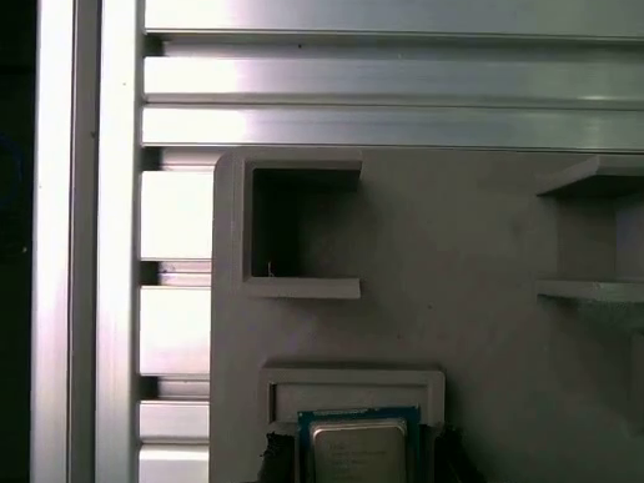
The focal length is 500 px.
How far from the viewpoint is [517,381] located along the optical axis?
0.526 ft

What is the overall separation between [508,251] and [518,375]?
41 millimetres

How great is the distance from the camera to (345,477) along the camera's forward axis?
14.2cm

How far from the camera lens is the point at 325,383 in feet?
0.500

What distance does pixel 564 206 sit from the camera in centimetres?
16.3

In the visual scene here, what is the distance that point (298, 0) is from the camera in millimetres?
175

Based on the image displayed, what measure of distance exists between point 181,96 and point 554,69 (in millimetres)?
131

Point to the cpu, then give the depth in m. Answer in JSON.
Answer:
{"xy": [360, 468], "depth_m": 0.142}

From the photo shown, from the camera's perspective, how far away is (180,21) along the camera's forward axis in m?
0.175

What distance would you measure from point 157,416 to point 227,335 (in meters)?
0.040

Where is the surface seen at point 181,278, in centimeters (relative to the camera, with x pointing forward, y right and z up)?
(17.4, -4.9, -1.3)

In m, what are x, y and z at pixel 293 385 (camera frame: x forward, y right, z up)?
(0.153, -0.009, -0.045)

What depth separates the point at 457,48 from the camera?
0.570 feet

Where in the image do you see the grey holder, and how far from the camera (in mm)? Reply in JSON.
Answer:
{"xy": [487, 315], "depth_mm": 161}

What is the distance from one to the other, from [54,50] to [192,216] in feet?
0.246

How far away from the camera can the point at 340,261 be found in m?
0.164
